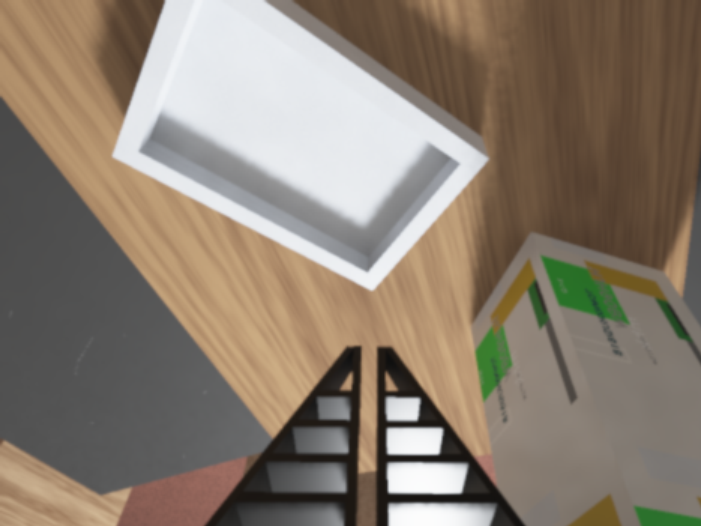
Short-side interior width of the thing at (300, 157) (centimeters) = 6.8
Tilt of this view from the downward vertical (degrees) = 38
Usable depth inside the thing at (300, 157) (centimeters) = 1.2
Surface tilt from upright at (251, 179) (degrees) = 90
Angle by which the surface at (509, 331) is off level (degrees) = 90
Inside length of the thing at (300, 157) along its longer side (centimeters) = 10.7
